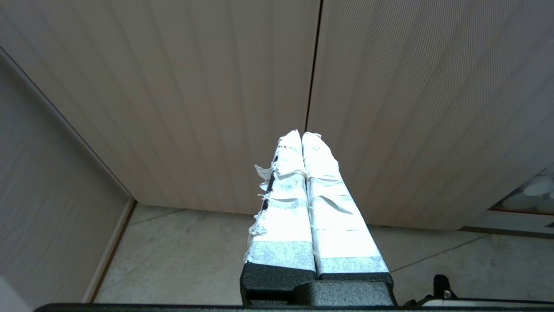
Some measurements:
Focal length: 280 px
For this image, is the surface at (122,261) less than 37 cm away from the camera?
=> Nope.
From this vantage point, how far off is the surface at (98,245)? Tell me briefly.
=> The surface at (98,245) has a depth from the camera of 68.9 cm.
How far back from the lens is the surface at (168,97)? Tell me briefly.
=> The surface at (168,97) is at a depth of 43.1 cm.
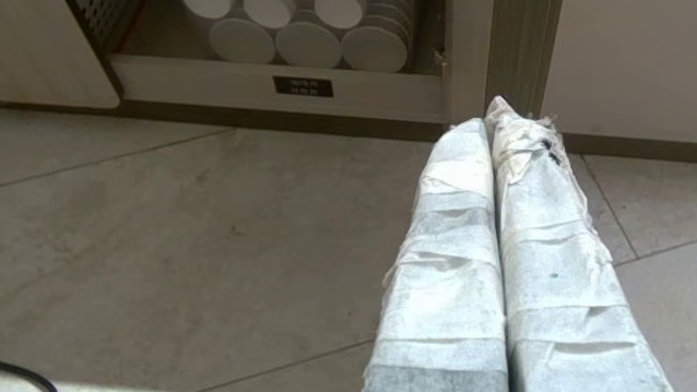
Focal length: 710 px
For this image, is the surface at (96,351) less than 40 cm away from the camera?
=> Nope.
From this vantage point, how far off is the surface at (254,13)? Tell me briefly.
=> The surface at (254,13) has a depth from the camera of 82.4 cm.
How far back from the lens is the surface at (237,222)? Tell me briefly.
=> The surface at (237,222) is at a depth of 87.8 cm.
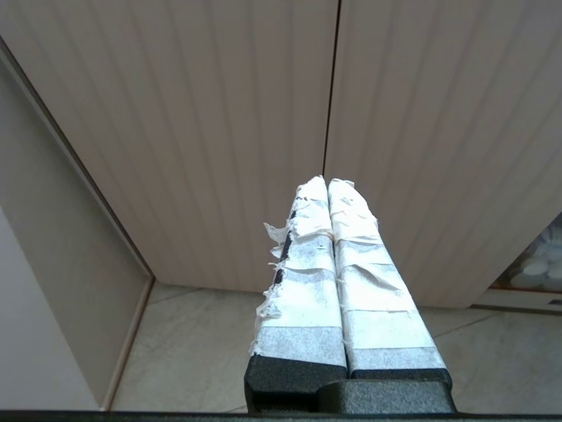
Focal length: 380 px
For this image, is the surface at (193,79) less than 100 cm away from the camera?
=> Yep.
From this vantage point, how far off is the surface at (439,23)? Tell me briefly.
=> The surface at (439,23) has a depth from the camera of 41.7 cm.
How far back from the lens is the surface at (58,31)? Tell me briefly.
=> The surface at (58,31) is at a depth of 48.8 cm.
